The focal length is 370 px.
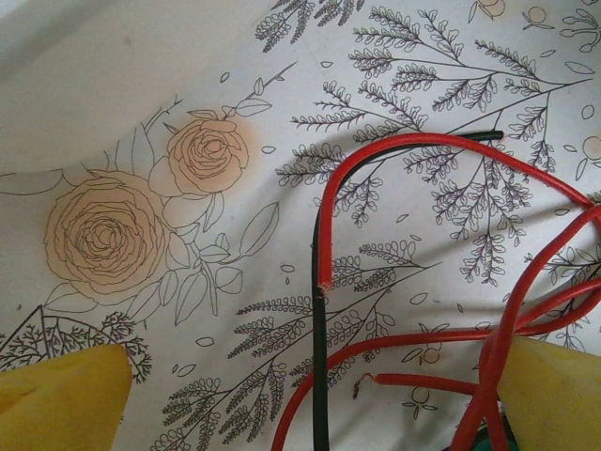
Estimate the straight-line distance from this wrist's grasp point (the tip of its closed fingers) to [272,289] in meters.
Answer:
0.030

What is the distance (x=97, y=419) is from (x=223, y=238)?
5.8cm

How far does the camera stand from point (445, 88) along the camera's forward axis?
13.1 centimetres

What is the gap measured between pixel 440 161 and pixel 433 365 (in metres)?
0.069

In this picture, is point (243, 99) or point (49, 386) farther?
point (243, 99)

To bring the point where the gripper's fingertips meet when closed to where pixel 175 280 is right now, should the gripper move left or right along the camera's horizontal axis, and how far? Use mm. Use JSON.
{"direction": "left", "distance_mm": 43}

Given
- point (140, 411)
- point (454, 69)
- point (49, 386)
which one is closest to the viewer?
point (49, 386)

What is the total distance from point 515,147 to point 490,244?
0.037 metres

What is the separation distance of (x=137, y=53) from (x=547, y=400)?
14.9 centimetres

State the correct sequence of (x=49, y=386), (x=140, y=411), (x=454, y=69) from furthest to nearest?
1. (x=454, y=69)
2. (x=140, y=411)
3. (x=49, y=386)

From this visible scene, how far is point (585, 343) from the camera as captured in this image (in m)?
0.123

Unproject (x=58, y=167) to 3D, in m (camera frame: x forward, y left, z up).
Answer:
(0.118, 0.080, 0.019)

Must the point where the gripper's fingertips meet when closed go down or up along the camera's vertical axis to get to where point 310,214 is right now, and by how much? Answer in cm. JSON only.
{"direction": "up", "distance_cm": 3.8}

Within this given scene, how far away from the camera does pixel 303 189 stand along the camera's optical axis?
0.403ft

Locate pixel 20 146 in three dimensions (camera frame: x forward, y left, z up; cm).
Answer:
(11.6, 9.1, 2.6)

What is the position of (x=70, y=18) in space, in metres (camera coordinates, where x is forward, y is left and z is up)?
(0.122, 0.078, 0.070)

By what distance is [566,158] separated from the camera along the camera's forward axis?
0.131 metres

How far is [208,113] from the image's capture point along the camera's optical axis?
0.407ft

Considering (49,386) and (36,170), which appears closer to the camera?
(49,386)

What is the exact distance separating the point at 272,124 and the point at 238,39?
0.033 metres

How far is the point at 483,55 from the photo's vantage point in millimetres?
134

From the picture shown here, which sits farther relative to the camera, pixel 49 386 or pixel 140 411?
pixel 140 411

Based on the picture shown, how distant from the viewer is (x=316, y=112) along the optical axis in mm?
127

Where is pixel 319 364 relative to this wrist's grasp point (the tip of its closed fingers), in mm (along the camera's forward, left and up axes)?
(15, -3, -7)

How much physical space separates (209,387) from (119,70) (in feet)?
0.352

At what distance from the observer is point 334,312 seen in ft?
0.389

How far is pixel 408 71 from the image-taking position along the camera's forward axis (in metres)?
0.131
